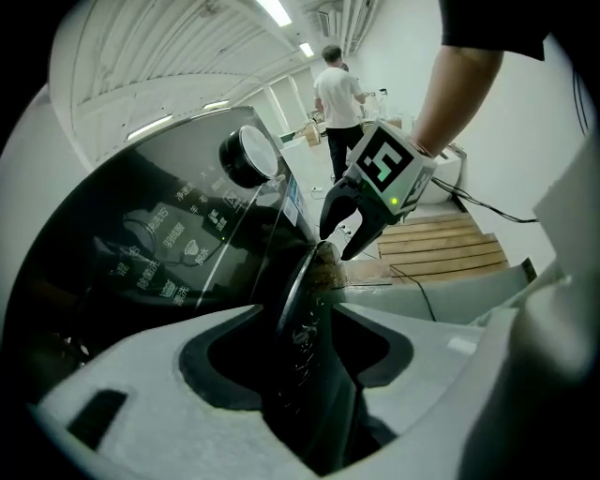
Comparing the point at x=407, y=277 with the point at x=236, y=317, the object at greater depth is the point at x=407, y=277.
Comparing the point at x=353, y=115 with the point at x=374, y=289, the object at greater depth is the point at x=353, y=115.
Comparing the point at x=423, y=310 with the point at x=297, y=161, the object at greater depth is the point at x=297, y=161.
